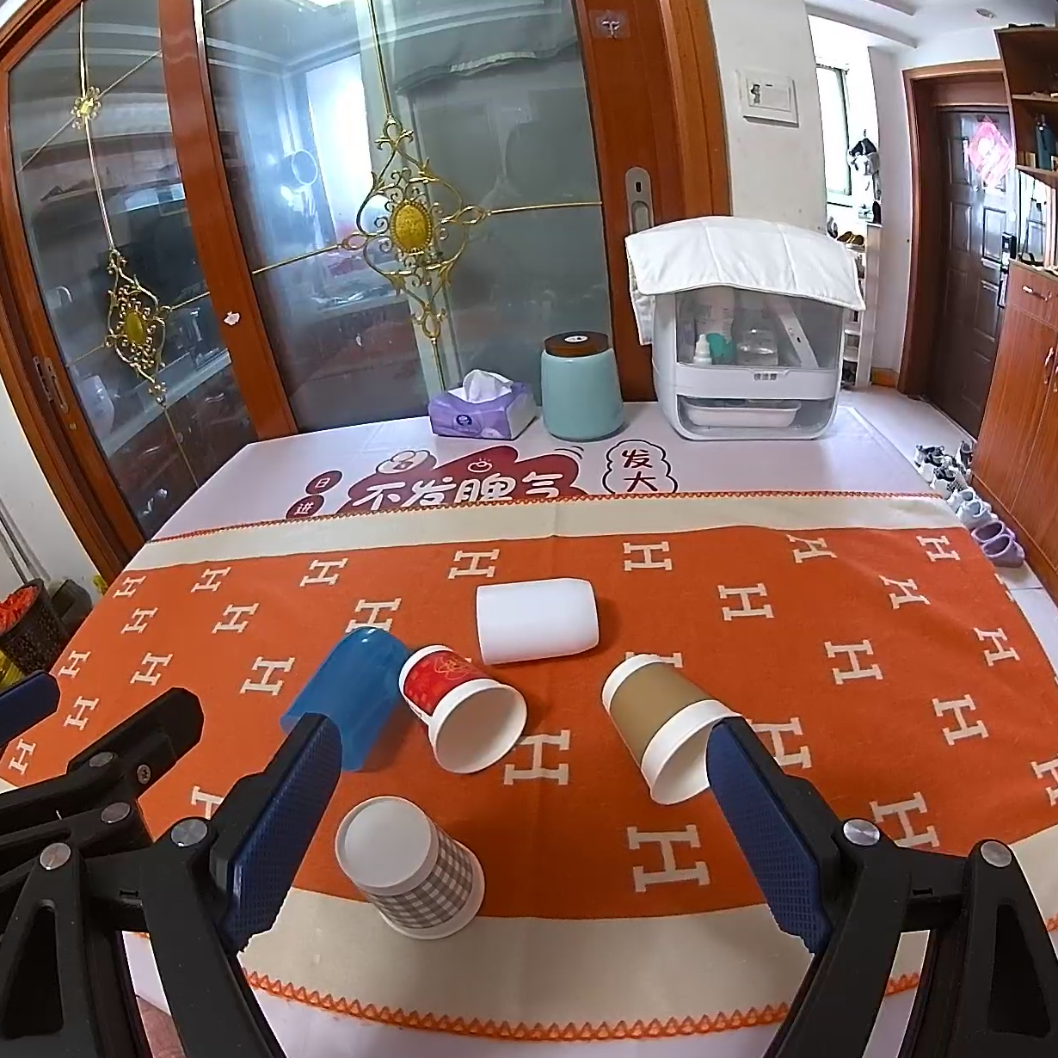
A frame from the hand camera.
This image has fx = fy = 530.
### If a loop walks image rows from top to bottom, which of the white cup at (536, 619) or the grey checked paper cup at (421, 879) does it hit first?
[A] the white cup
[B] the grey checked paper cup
A

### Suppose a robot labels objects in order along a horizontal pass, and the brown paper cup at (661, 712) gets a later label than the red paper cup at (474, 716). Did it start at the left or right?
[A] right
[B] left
B

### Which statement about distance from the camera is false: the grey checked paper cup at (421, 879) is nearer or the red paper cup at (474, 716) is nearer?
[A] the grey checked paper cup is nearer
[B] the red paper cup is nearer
B

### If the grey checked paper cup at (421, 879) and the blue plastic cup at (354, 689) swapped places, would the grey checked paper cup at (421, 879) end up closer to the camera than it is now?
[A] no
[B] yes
A

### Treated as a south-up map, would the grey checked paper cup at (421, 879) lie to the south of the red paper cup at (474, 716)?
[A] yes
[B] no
B

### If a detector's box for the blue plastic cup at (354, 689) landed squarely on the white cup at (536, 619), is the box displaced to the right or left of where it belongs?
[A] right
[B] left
A

